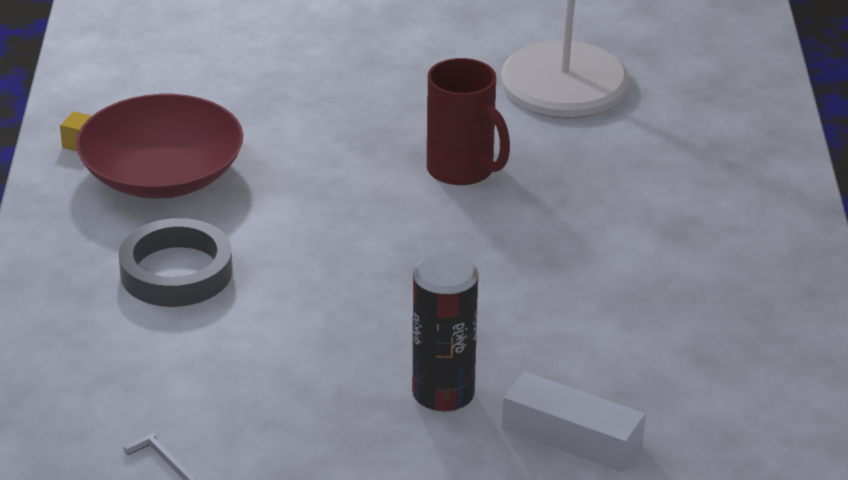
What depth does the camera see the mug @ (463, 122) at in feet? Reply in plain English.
The distance from the camera to the mug @ (463, 122) is 6.9 feet.
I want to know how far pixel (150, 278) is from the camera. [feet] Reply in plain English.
Pixel (150, 278) lies at roughly 6.5 feet from the camera.
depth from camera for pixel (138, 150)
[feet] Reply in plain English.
From the lens, pixel (138, 150) is about 7.1 feet away.
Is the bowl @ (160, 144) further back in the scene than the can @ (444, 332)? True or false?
true
